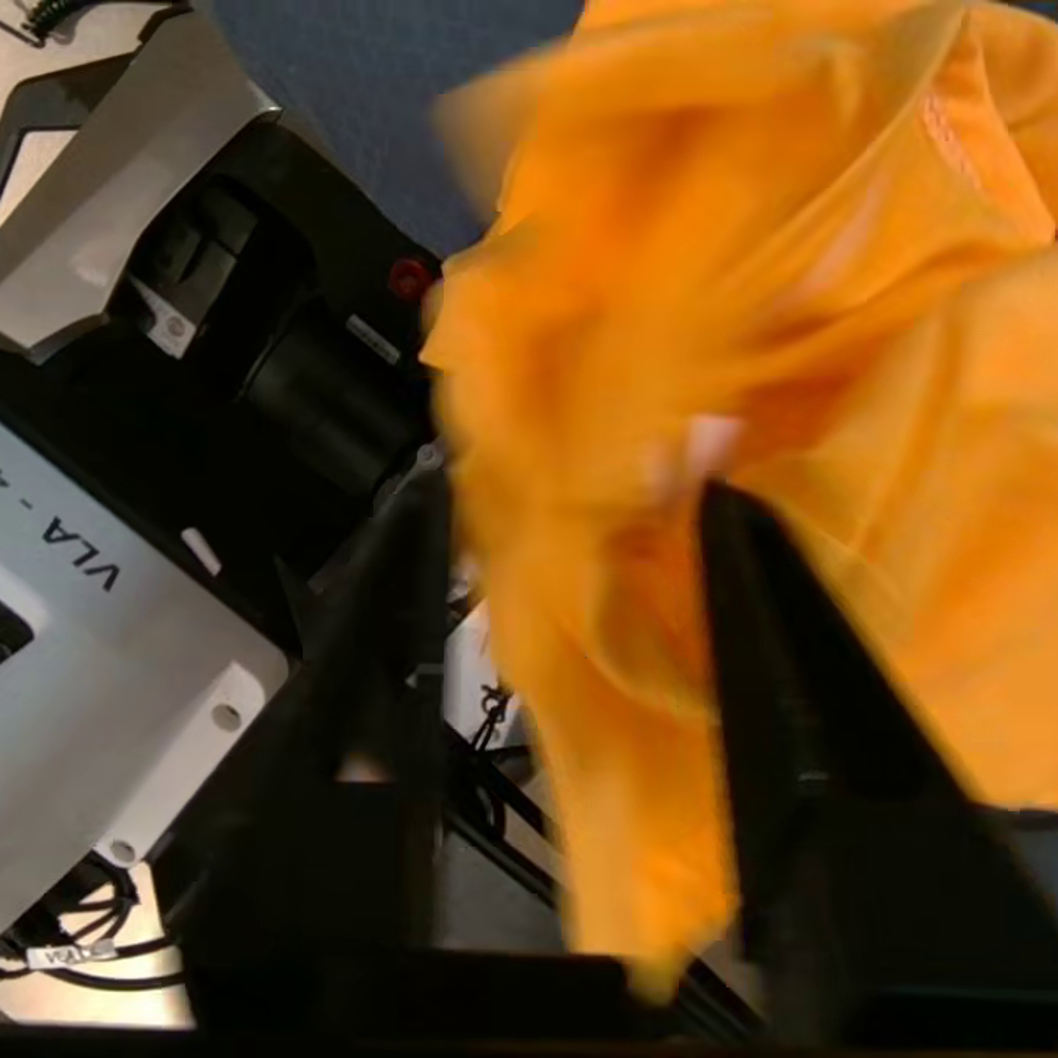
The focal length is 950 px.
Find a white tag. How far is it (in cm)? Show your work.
Location: (56, 957)
Edge pixels: (25, 960), (116, 949)
Span in pixels = sqrt((116 - 25)^2 + (960 - 949)^2) = 92 px
True span: about 4.1 cm
Distance from the camera = focal length * true span / span in pixels = 950 * 4.1 / 92 = 42.3 cm
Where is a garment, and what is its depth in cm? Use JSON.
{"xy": [951, 269], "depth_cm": 12.6}
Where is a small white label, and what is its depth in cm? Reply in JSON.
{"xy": [363, 332], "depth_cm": 64.0}
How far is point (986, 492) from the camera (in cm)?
12.1
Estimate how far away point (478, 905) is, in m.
0.358
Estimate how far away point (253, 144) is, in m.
0.586
